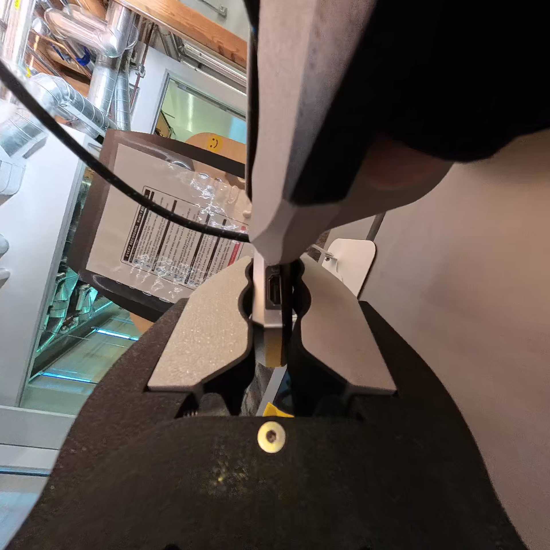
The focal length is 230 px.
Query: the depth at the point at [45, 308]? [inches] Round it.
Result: 95 in
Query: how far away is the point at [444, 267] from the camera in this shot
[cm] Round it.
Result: 26 cm
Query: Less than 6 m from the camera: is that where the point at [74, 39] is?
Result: Yep
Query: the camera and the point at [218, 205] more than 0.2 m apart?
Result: Yep
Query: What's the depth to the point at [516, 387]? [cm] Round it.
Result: 17 cm
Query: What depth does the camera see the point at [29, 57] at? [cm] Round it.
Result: 226 cm
